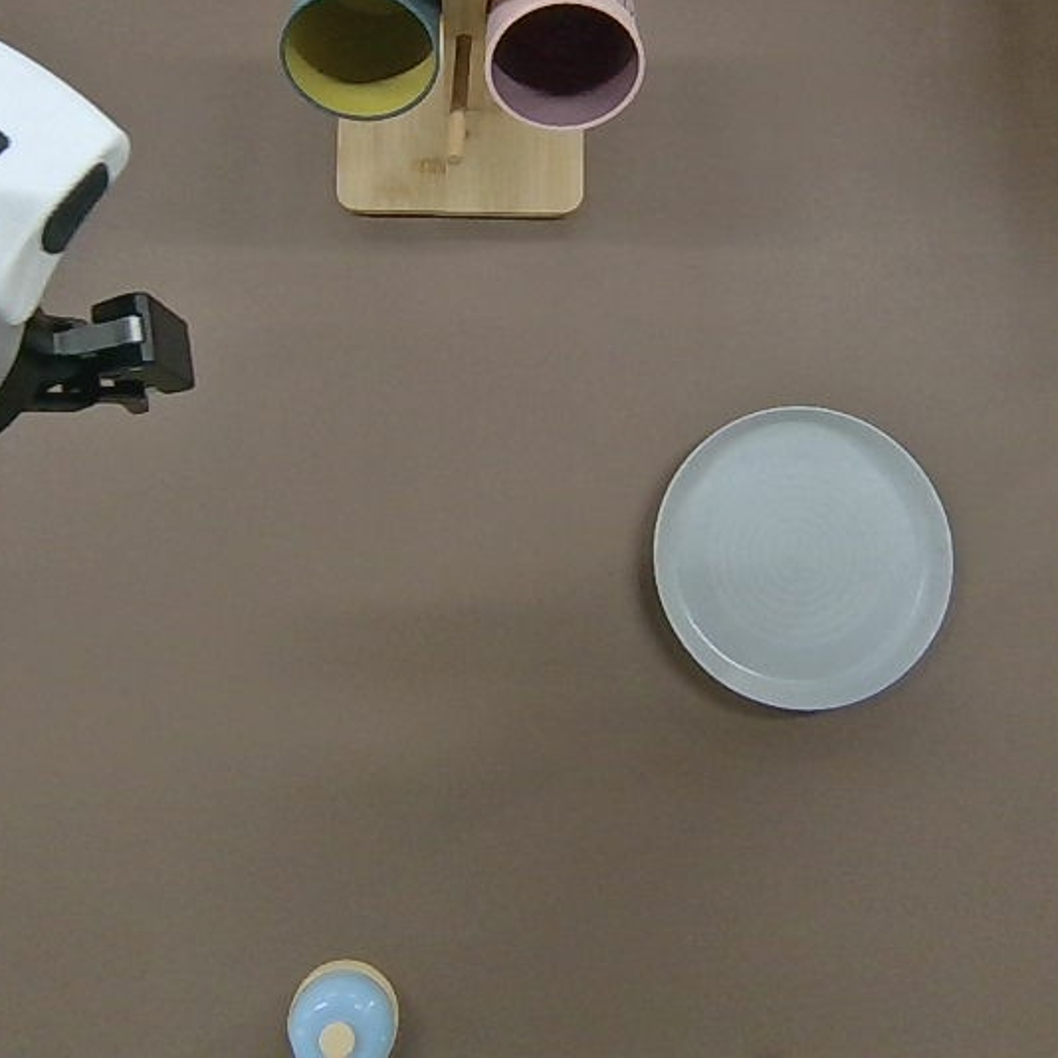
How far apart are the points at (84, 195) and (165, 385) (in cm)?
13.4
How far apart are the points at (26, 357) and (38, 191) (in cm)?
7.2
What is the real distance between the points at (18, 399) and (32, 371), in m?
0.010
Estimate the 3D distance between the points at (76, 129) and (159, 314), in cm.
11.6
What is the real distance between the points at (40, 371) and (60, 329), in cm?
2.9
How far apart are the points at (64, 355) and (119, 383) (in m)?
0.044
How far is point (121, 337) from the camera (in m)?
0.486
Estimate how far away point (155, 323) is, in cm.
49.8
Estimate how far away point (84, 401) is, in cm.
51.2
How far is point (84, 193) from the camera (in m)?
0.408
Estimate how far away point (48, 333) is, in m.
0.465
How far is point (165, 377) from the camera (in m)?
0.517
